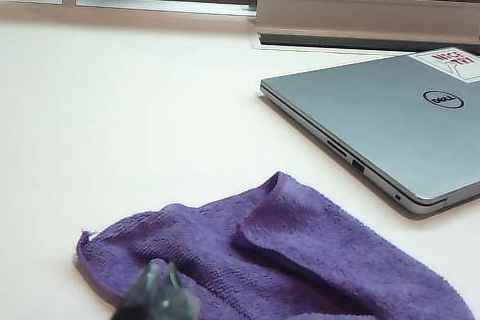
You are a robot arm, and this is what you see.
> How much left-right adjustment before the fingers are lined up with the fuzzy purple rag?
Right: 56 mm
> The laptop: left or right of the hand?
Right
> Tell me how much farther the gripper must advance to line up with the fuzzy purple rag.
141 mm
